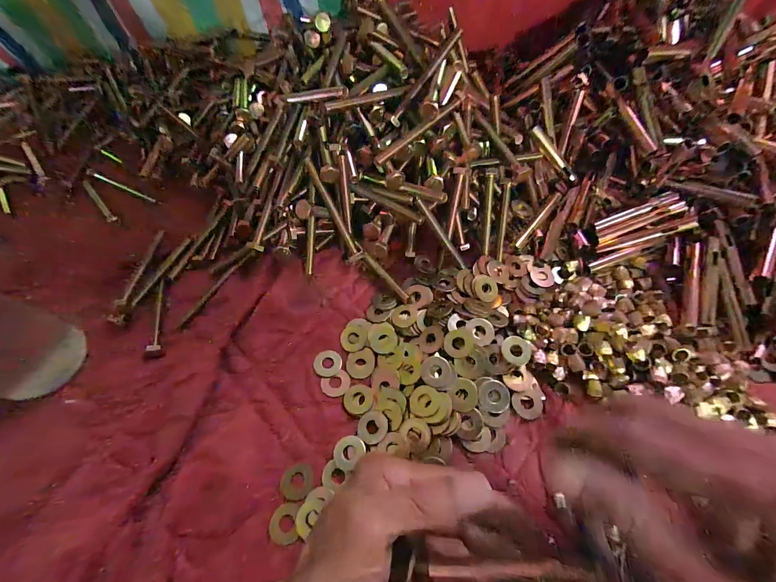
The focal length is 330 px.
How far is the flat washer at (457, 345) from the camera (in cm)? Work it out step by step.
Opposite edges: (443, 344), (474, 344)
Physical size ~ 2.6 cm
Size in the image = 474 - 443 = 31 px
Distance from the camera = focal length * physical size / size in the image = 330 * 2.6 / 31 = 27.7 cm
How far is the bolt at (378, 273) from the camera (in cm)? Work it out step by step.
Opposite edges: (353, 255), (408, 298)
Physical size ~ 6.9 cm
Size in the image = sqrt((408 - 353)**2 + (298 - 255)**2) = 70 px
Distance from the camera = focal length * physical size / size in the image = 330 * 6.9 / 70 = 32.5 cm
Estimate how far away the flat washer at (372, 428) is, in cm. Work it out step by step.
Opposite edges: (371, 410), (371, 445)
Physical size ~ 2.8 cm
Size in the image = 445 - 410 = 35 px
Distance from the camera = focal length * physical size / size in the image = 330 * 2.8 / 35 = 26.4 cm
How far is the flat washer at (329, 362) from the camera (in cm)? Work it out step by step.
Opposite edges: (312, 364), (342, 364)
Physical size ~ 2.6 cm
Size in the image = 342 - 312 = 30 px
Distance from the camera = focal length * physical size / size in the image = 330 * 2.6 / 30 = 28.6 cm
